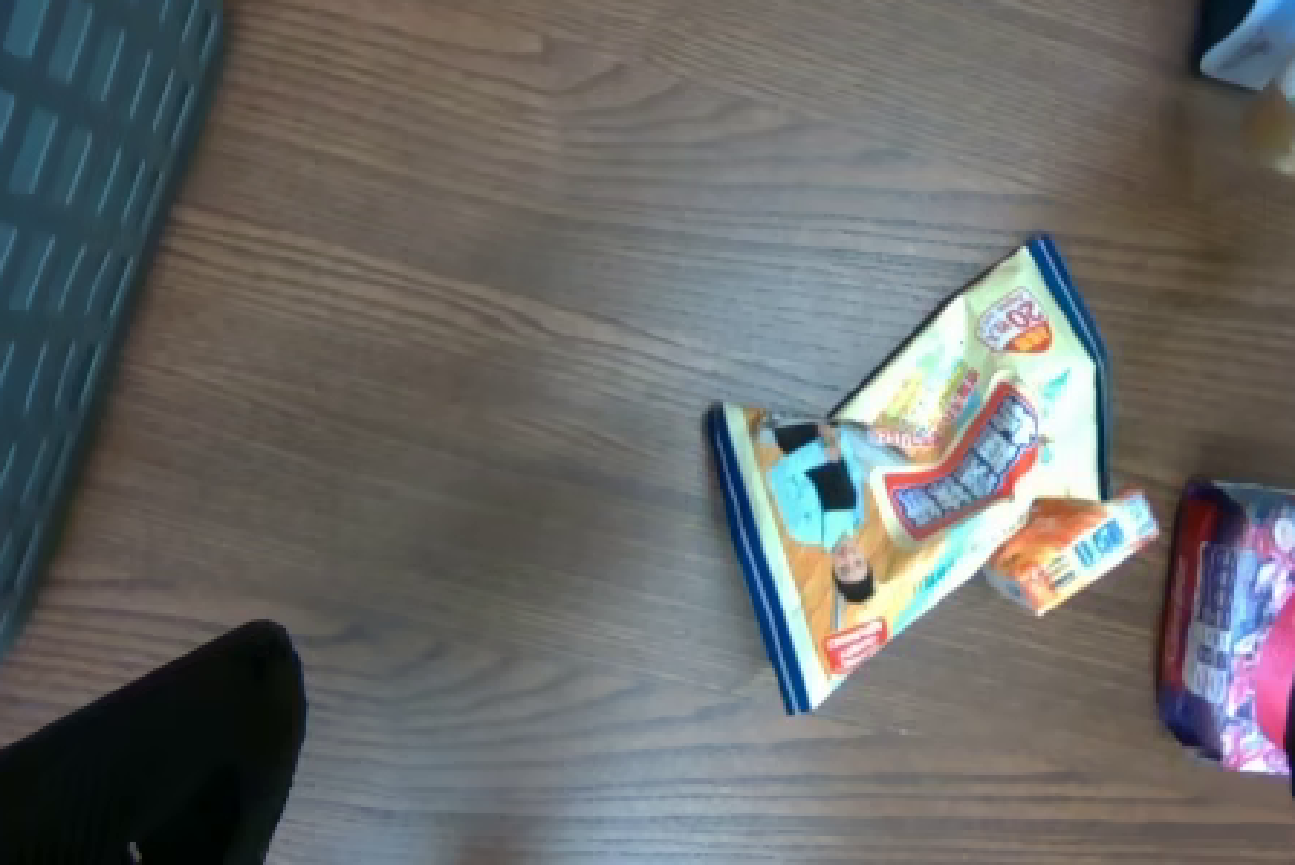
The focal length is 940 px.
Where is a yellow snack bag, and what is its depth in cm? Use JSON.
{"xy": [877, 493], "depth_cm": 42.0}
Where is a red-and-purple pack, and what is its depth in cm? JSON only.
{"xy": [1293, 562], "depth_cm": 44.0}
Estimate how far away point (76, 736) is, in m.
0.071
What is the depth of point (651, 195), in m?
0.454
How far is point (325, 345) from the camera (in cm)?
42.6
